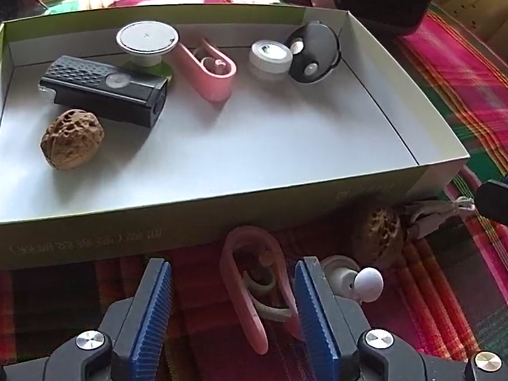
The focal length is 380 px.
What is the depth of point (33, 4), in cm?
24.8
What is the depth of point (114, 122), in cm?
19.0
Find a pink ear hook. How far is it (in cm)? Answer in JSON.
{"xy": [248, 295], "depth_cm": 13.4}
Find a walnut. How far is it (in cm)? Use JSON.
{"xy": [73, 138], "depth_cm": 15.1}
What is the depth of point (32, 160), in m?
0.165
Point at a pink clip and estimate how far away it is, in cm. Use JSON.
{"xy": [211, 70], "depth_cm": 22.1}
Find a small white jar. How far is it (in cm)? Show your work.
Pixel: (270, 59)
Edge pixels: (248, 56), (291, 64)
Span in the image = sqrt((291 - 248)^2 + (64 - 56)^2) = 44 px
True span ≈ 2.7 cm
Distance = focal length * true span / span in the image = 380 * 2.7 / 44 = 23.3 cm
